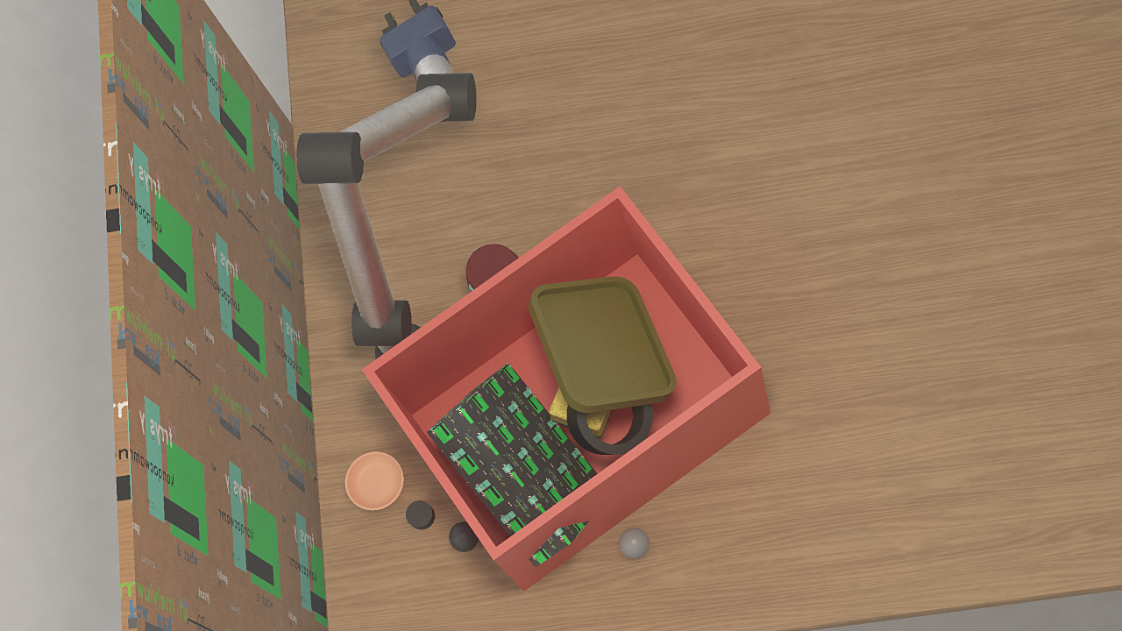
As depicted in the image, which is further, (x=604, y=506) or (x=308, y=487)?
(x=308, y=487)

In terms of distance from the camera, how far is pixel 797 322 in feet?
8.858

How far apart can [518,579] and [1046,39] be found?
1030 mm

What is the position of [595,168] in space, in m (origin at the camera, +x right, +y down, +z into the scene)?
(0.048, -0.204, 2.811)

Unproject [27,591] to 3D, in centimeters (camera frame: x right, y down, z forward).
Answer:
(-96.4, 49.8, 365.5)

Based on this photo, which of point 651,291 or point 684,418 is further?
point 651,291

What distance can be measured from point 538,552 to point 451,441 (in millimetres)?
176

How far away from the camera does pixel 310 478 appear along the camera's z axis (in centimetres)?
357.9

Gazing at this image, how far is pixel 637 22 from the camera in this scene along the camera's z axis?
286.8 centimetres

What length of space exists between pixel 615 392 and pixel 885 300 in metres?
0.418

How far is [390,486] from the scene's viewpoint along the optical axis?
2.712 m

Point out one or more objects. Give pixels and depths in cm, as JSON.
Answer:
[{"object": "ball", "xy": [634, 542], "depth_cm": 260.3}, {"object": "cap", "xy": [420, 514], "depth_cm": 267.9}]

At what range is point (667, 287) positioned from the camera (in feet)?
8.848

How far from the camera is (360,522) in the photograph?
2707 millimetres

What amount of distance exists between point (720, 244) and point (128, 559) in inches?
34.91

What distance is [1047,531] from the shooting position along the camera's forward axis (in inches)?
101.09

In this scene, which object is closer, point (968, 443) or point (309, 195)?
point (968, 443)

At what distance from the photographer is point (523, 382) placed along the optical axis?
103.22 inches
